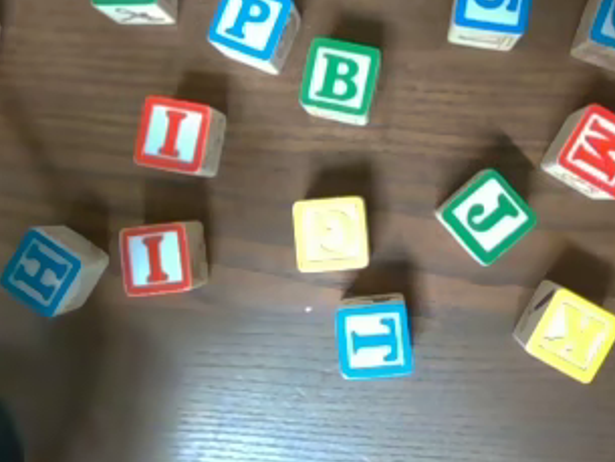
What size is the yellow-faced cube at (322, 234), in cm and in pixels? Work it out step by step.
Actual size ~ 3.0 cm
Opposite edges: (295, 237), (365, 231)
Size in the image = sqrt((365 - 295)**2 + (237 - 231)**2) = 70 px
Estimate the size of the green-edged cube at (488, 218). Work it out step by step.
Actual size ~ 3.2 cm
Opposite edges: (461, 189), (513, 245)
Size in the image = sqrt((513 - 461)**2 + (245 - 189)**2) = 76 px
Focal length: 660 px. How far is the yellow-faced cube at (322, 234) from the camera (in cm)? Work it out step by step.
Depth = focal length * actual size / size in the image = 660 * 3.0 / 70 = 28.3 cm
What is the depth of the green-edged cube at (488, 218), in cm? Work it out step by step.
Depth = focal length * actual size / size in the image = 660 * 3.2 / 76 = 27.8 cm
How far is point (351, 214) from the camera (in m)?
0.28
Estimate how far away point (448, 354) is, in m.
0.30
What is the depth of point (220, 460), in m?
0.31
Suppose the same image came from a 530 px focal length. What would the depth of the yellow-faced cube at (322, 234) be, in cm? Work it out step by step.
Depth = focal length * actual size / size in the image = 530 * 3.0 / 70 = 22.7 cm
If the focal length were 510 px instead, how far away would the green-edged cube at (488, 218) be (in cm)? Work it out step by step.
Depth = focal length * actual size / size in the image = 510 * 3.2 / 76 = 21.5 cm
